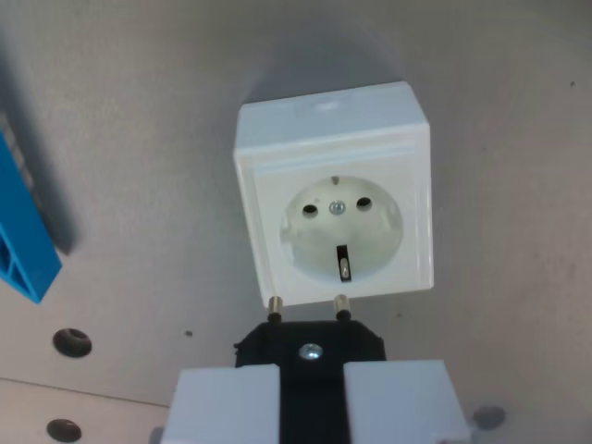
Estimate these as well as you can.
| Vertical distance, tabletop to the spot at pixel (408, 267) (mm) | 50 |
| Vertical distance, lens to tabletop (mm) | 211 |
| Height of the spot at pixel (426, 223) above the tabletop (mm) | 50 |
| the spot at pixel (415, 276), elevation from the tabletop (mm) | 50 |
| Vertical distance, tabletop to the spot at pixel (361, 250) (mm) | 40 |
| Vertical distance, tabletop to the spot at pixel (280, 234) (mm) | 49 |
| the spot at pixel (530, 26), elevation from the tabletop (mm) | 0 |
